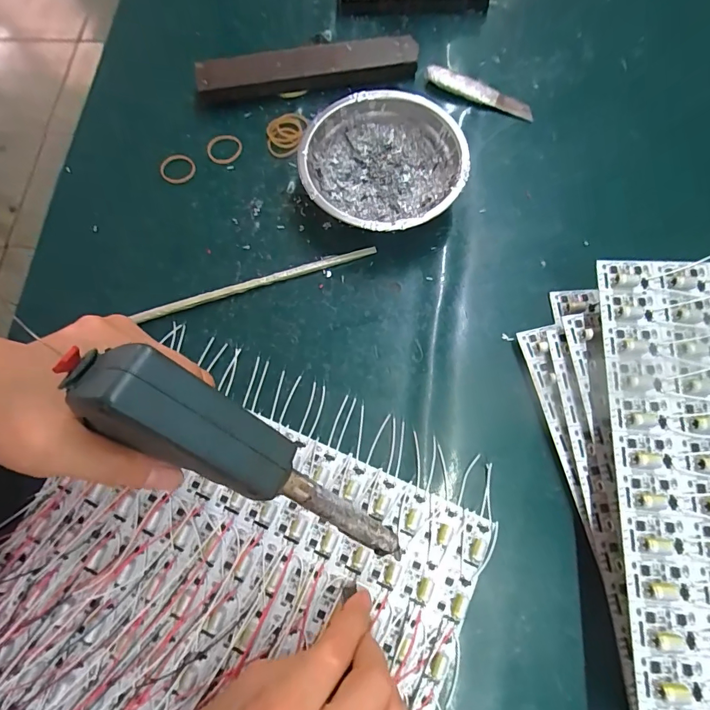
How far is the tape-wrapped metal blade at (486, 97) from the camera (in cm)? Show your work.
Opposite edges: (425, 72), (532, 113)
Actual span: about 10.3 cm
Span in pixels = sqrt((532 - 425)^2 + (113 - 72)^2) = 115 px
Focal length: about 420 px
Distance from the camera = focal length * actual span / span in pixels = 420 * 10.3 / 115 = 37.6 cm
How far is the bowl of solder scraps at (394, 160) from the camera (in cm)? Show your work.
Opposite edges: (297, 160), (470, 160)
Actual span: about 13.9 cm
Span in pixels = 470 - 297 = 173 px
Distance from the camera = focal length * actual span / span in pixels = 420 * 13.9 / 173 = 33.7 cm
